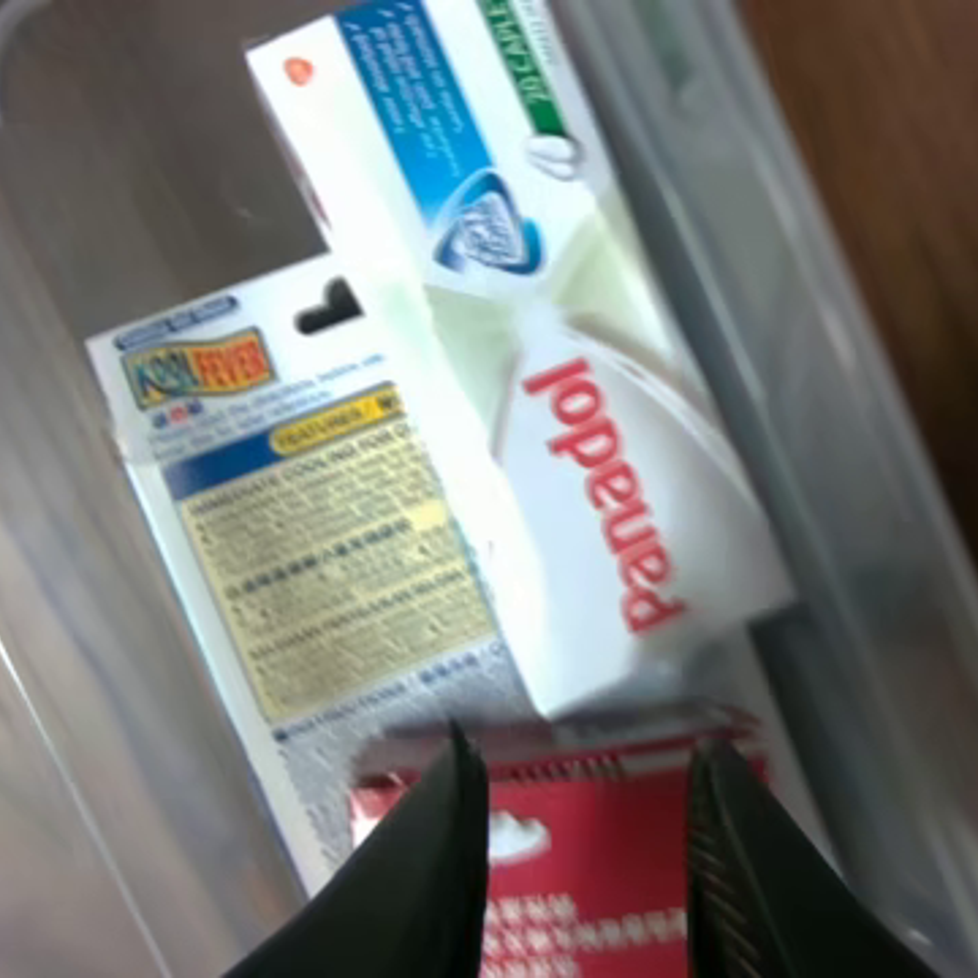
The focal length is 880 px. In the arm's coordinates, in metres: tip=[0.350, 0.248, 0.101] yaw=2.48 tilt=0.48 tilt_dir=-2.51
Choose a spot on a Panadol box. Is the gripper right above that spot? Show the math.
Panadol box: pixel (571, 463)
Where the gripper would land: (544, 709)
Gap right in the picture ≈ 0.004 m
Gap up in the picture ≈ 0.041 m
Picture right, in the arm's axes = (cos(yaw), sin(yaw)) = (cos(2.48), sin(2.48)) = (-0.789, 0.614)
Picture up, in the arm's axes = (-sin(yaw), cos(yaw)) = (-0.614, -0.789)
Move = gap right · picture right + gap up · picture up = 0.004 · (-0.789, 0.614) + 0.041 · (-0.614, -0.789) = (-0.028, -0.030) m
New position = tip + move = (0.350, 0.248) + (-0.028, -0.030) = (0.322, 0.218) m
Distance to move = √((-0.028)² + (-0.030)²) = 0.041 m
Lined up (within 0.02 m)? 0.041 ≥ 0.02, so no
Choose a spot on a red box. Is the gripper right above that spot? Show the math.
Red box: pixel (571, 870)
Where the gripper would land: (544, 709)
Gap right in the picture ≈ 0.003 m
Gap up in the picture ≈ -0.024 m
Picture right, in the arm's axes = (cos(yaw), sin(yaw)) = (cos(2.48), sin(2.48)) = (-0.789, 0.614)
Picture up, in the arm's axes = (-sin(yaw), cos(yaw)) = (-0.614, -0.789)
Move = gap right · picture right + gap up · picture up = 0.003 · (-0.789, 0.614) + (-0.024) · (-0.614, -0.789) = (0.012, 0.021) m
New position = tip + move = (0.350, 0.248) + (0.012, 0.021) = (0.362, 0.269) m
Distance to move = √(0.012² + 0.021²) = 0.024 m
Lined up (within 0.02 m)? 0.024 ≥ 0.02, so no
